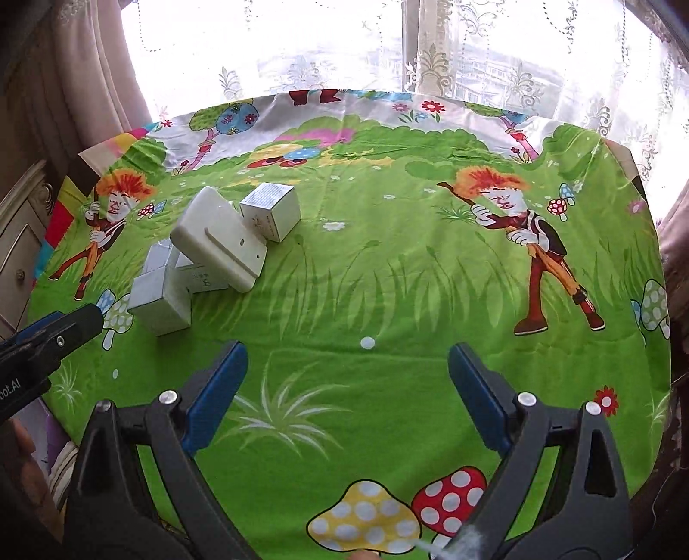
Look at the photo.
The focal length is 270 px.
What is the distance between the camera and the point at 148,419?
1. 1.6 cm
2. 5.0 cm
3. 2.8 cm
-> 2
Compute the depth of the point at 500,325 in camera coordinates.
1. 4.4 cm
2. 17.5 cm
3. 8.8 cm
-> 2
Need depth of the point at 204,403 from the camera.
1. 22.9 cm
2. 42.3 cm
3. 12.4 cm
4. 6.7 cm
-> 4
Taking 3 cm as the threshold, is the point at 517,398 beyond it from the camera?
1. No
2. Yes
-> 2
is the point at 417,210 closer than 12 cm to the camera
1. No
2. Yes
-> 1
